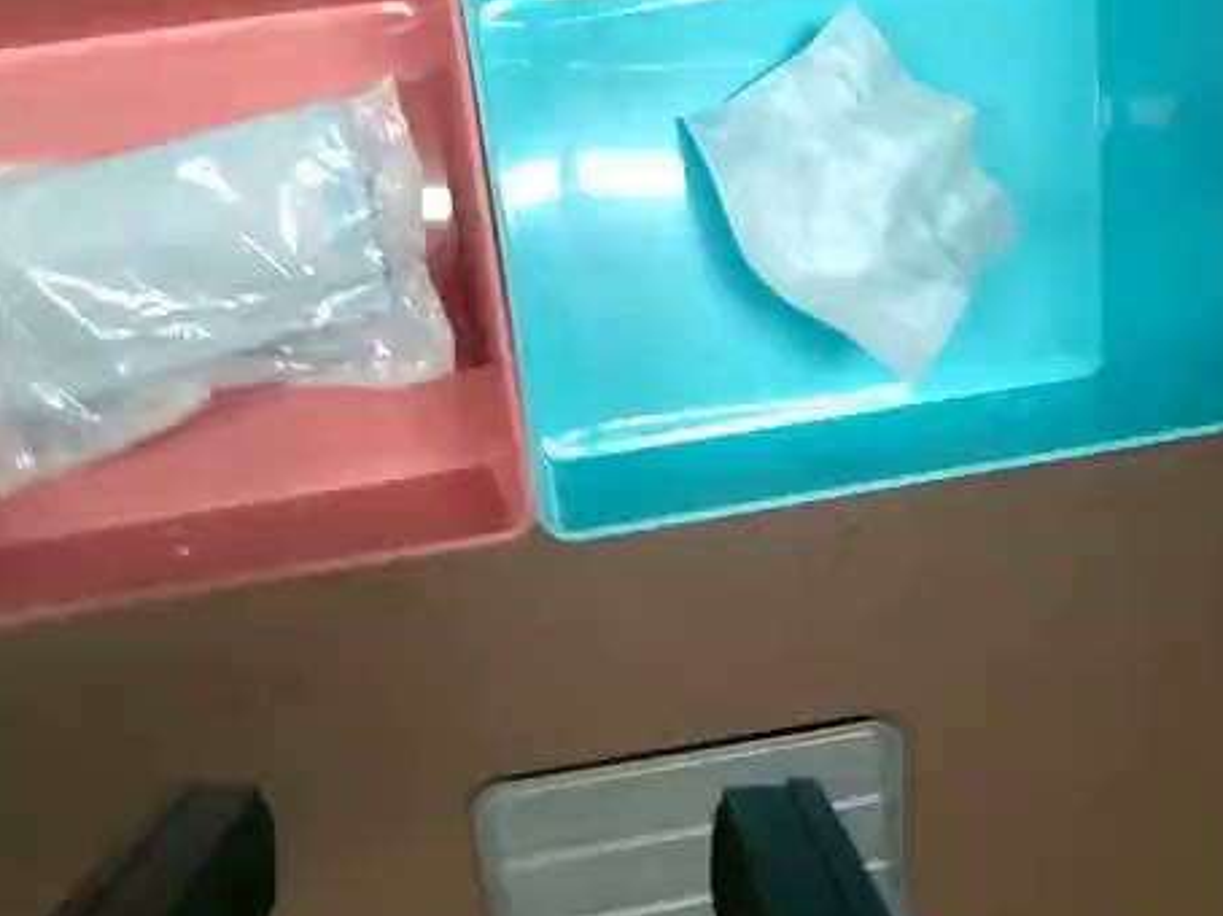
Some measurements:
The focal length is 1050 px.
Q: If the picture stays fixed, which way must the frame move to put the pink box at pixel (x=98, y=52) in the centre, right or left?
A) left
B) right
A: A
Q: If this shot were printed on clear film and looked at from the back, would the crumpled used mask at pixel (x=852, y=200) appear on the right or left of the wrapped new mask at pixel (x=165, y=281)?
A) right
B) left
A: B
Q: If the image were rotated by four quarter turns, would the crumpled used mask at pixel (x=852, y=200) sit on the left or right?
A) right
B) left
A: A
